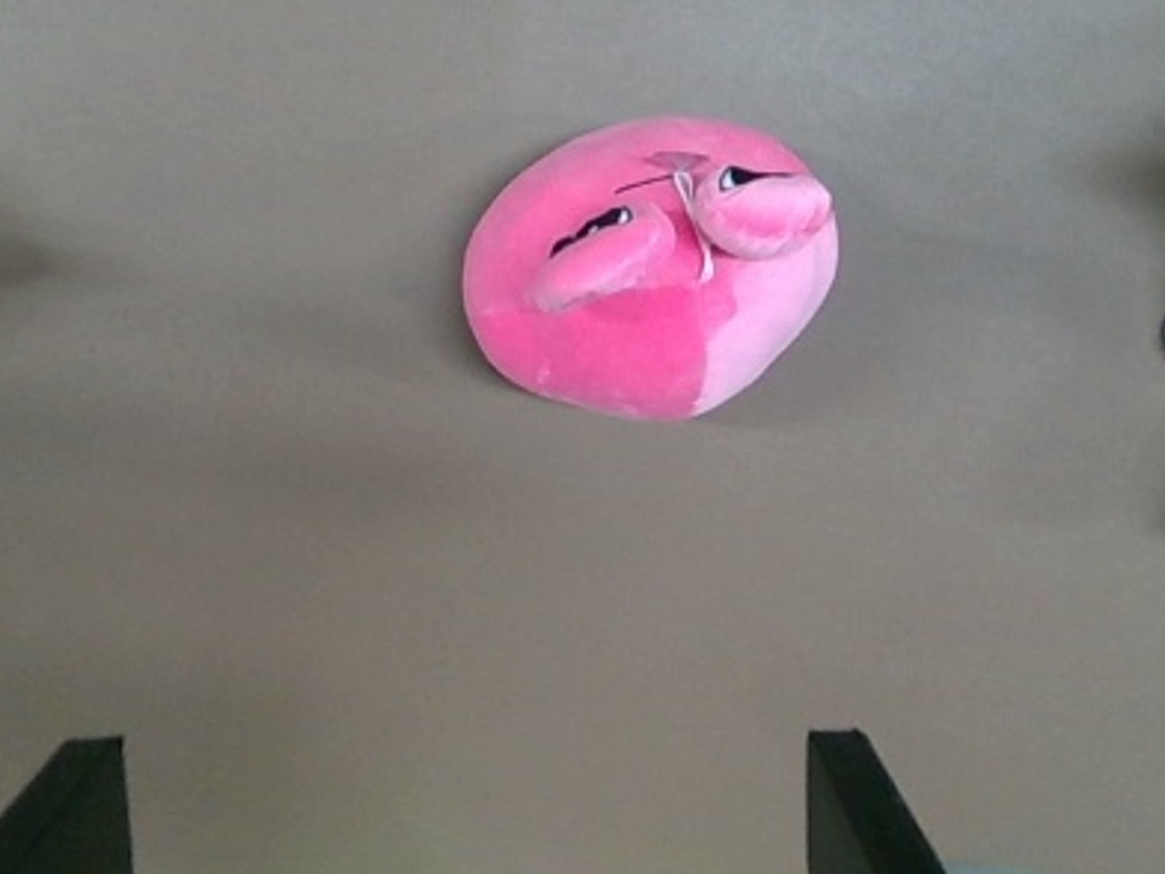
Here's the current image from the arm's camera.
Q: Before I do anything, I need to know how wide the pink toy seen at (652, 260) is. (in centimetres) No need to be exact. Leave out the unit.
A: 18
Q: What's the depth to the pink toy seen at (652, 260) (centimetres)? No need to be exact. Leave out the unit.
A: 47
